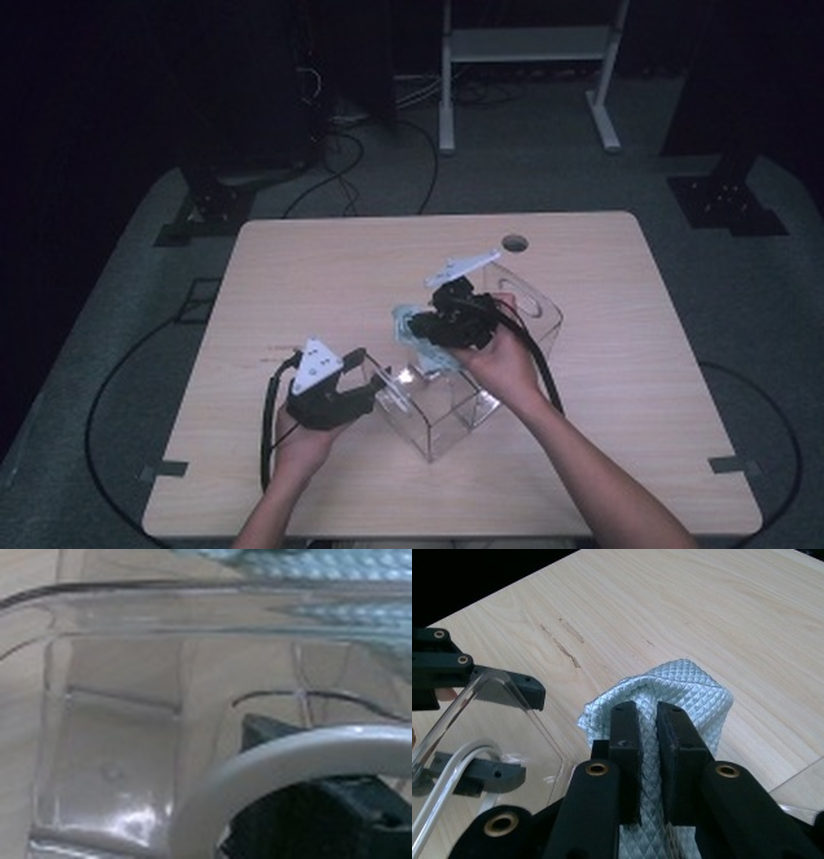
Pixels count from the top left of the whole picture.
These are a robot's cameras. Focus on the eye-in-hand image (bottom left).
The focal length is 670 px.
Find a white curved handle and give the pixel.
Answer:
(370,764)

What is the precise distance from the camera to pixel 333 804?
8.1 centimetres

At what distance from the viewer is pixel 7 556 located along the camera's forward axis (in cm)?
36.0

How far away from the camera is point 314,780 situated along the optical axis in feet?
0.278

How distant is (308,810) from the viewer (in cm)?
8.5

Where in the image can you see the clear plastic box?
(125, 857)

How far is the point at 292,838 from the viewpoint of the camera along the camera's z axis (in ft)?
0.289

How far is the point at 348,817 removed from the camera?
7.8 cm

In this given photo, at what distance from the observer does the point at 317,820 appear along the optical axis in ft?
0.273

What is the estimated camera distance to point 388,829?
0.245ft
